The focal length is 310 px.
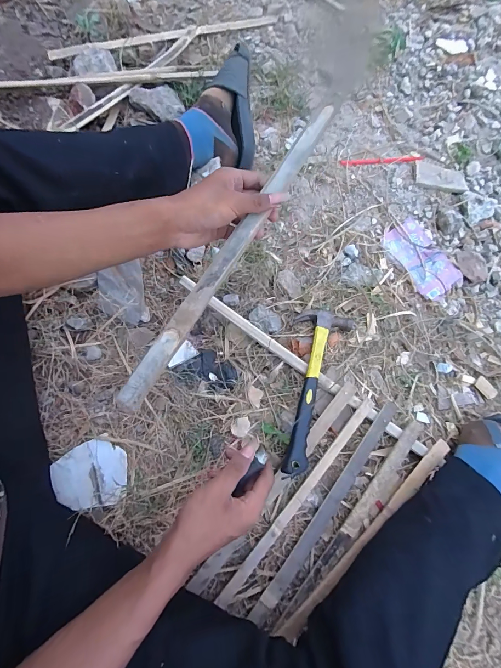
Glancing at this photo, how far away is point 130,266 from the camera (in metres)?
0.552

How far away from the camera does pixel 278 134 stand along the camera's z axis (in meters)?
0.644

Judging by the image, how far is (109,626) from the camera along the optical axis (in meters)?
0.260

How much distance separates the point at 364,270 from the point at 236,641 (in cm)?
55.0

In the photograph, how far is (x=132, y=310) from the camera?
1.718ft

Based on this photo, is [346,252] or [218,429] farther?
[346,252]

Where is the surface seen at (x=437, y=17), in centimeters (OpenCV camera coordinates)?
(45.3, -76.6, 74.6)

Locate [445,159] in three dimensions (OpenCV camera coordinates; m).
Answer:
(0.422, -0.377, 0.668)

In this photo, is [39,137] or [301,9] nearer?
[39,137]

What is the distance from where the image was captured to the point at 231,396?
1.603ft

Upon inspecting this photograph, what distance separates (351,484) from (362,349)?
21.6cm

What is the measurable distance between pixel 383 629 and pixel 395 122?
0.871 meters

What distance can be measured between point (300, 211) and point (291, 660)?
2.105 ft

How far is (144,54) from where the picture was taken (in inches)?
26.34

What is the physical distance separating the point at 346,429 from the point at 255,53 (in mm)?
830

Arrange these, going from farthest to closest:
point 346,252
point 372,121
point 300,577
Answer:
point 372,121
point 346,252
point 300,577

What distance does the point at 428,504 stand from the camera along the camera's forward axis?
1.328 ft

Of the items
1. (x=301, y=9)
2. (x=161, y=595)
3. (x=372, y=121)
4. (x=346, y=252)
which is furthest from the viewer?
(x=301, y=9)

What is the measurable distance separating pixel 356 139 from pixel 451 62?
324 mm

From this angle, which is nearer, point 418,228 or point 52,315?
point 52,315

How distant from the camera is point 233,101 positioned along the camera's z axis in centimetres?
55.9

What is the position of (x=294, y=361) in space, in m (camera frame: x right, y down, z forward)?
(0.071, 0.043, 0.493)

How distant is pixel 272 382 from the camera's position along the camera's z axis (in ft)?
1.644
